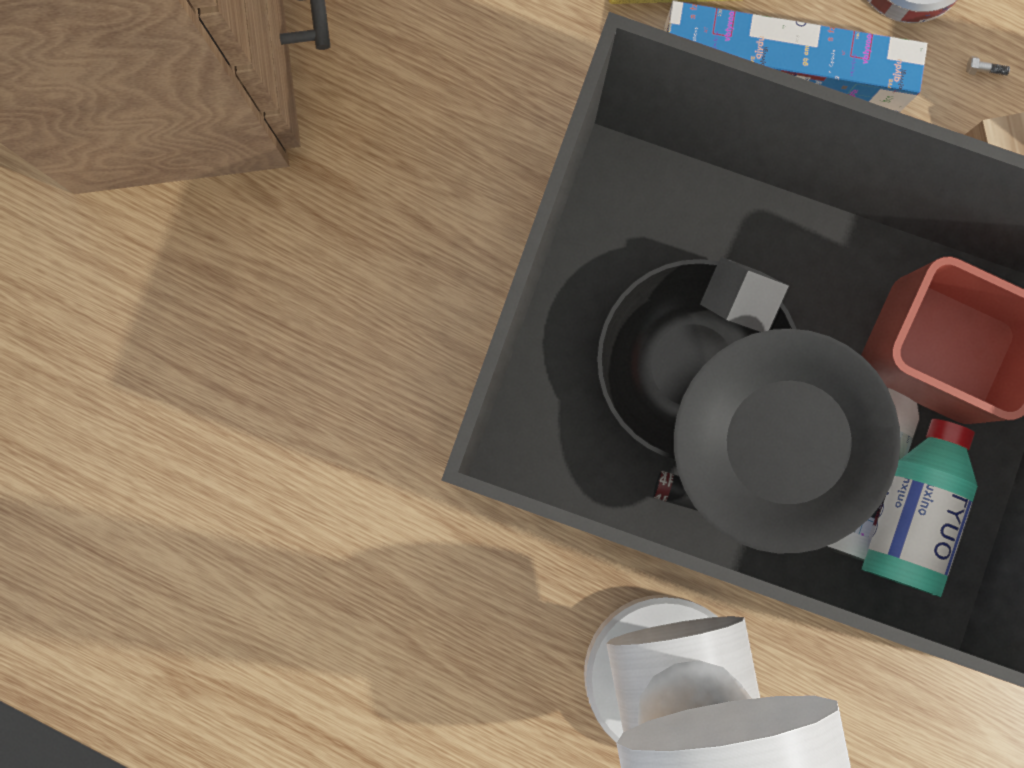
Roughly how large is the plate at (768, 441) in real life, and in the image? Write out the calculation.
True size ≈ 14.9 cm
Edge pixels: (674, 441), (899, 441)
Size in the image = 899 − 674 = 225 px
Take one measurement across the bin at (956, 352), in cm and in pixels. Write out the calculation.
True size ≈ 10.5 cm
Edge pixels: (931, 408), (992, 275)
Size in the image = √((992 − 931)² + (408 − 275)²) = 146 px
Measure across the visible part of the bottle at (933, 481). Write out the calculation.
True size ≈ 11.7 cm
Edge pixels: (900, 583), (953, 424)
Size in the image = √((953 − 900)² + (583 − 424)²) = 168 px
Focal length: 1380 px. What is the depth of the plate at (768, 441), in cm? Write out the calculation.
Depth = focal length × true size ÷ size in the image = 1380 × 14.9 ÷ 225 = 91.4 cm
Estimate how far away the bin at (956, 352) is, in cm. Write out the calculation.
Depth = focal length × true size ÷ size in the image = 1380 × 10.5 ÷ 146 = 99.2 cm
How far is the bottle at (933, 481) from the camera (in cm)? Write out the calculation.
Depth = focal length × true size ÷ size in the image = 1380 × 11.7 ÷ 168 = 96.1 cm
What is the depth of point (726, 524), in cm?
93.2
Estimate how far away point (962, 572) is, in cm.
102.6
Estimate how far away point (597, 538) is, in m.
1.030
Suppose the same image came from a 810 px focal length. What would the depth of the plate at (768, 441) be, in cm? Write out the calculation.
Depth = focal length × true size ÷ size in the image = 810 × 14.9 ÷ 225 = 53.6 cm
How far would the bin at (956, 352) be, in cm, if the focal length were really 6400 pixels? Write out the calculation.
Depth = focal length × true size ÷ size in the image = 6400 × 10.5 ÷ 146 = 460.3 cm
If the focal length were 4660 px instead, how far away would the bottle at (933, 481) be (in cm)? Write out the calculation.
Depth = focal length × true size ÷ size in the image = 4660 × 11.7 ÷ 168 = 324.5 cm
